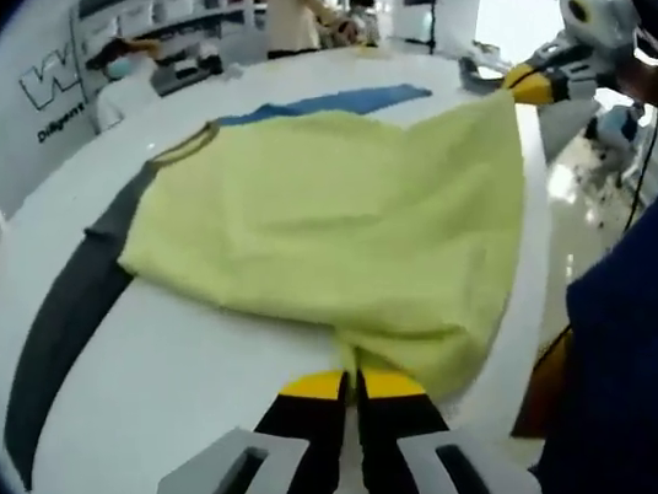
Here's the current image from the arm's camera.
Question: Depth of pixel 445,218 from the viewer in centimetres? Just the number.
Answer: 17.2

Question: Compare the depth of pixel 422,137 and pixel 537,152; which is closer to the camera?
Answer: pixel 422,137

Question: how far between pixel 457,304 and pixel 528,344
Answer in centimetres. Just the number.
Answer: 6.6

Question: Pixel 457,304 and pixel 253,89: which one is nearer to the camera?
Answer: pixel 457,304

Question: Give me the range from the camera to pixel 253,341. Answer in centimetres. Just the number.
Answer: 13.6

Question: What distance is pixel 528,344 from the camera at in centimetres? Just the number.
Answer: 12.1

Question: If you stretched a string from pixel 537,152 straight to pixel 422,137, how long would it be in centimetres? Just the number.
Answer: 25.9

